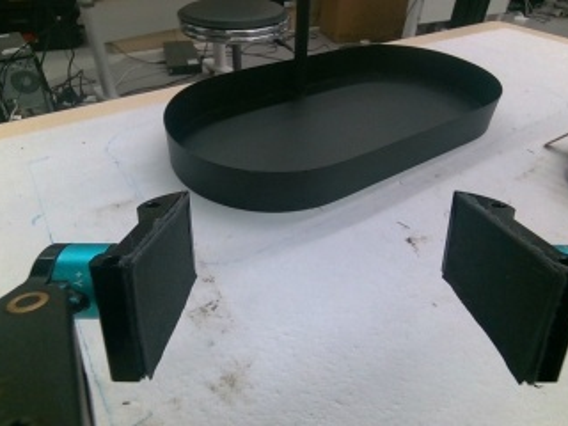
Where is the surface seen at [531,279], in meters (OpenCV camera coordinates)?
(0.047, 0.013, 0.073)

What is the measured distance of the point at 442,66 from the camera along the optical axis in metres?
0.38

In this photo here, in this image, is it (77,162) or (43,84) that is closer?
(77,162)

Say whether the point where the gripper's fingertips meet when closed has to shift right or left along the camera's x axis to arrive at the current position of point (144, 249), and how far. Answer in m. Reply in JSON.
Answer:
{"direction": "left", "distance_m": 0.038}

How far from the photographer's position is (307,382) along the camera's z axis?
15.2cm

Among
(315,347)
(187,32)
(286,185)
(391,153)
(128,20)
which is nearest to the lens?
(315,347)

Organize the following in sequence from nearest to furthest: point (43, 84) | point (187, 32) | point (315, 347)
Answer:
point (315, 347) < point (187, 32) < point (43, 84)

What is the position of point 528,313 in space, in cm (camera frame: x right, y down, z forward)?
(4.7, 1.9, 7.4)

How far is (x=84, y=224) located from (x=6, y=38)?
1531 mm

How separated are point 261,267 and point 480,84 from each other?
286 mm

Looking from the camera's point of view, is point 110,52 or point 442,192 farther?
point 110,52

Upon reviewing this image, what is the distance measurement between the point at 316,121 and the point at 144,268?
26.7 centimetres

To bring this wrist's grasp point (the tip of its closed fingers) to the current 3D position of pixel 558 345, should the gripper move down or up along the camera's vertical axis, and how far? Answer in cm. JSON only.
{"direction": "down", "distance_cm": 1.8}

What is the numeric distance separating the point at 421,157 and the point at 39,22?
8.064ft

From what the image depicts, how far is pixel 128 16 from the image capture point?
4.933ft

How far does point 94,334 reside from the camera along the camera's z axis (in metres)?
0.17

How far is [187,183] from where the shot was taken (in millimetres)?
247

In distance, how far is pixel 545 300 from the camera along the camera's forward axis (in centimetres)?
6.9

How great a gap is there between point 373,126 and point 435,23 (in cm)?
238.9

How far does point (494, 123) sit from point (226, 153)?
0.814 ft

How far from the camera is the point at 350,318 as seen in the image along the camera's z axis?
0.18 metres

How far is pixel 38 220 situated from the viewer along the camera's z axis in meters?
0.22

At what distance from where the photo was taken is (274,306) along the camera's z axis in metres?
0.18

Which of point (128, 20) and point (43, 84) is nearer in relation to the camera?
point (43, 84)

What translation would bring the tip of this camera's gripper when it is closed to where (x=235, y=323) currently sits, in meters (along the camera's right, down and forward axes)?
(-0.032, 0.043, 0.059)

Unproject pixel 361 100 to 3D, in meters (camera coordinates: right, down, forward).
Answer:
(0.072, -0.106, 0.359)

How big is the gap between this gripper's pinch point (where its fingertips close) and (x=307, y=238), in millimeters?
104
